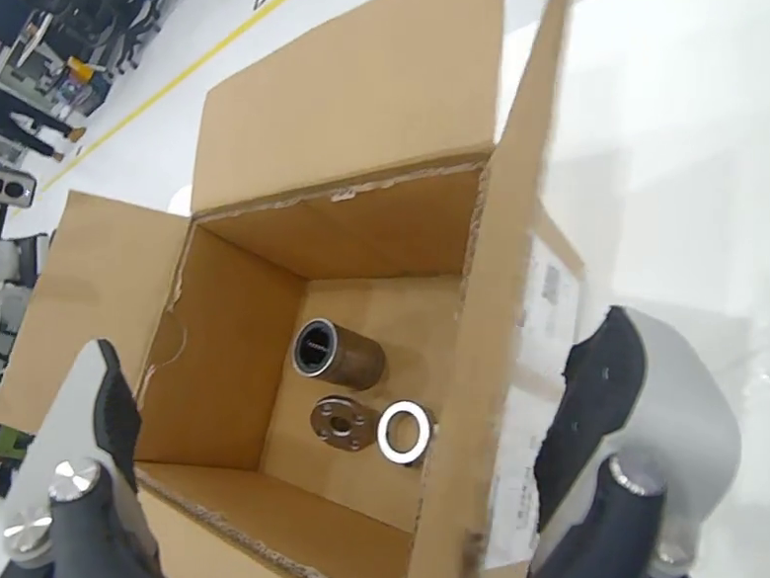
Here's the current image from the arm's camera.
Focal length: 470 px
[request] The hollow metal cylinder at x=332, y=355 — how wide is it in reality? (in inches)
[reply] roughly 2 inches
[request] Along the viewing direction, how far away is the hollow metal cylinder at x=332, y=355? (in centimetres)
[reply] roughly 39 centimetres
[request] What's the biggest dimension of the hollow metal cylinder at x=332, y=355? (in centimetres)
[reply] roughly 8 centimetres
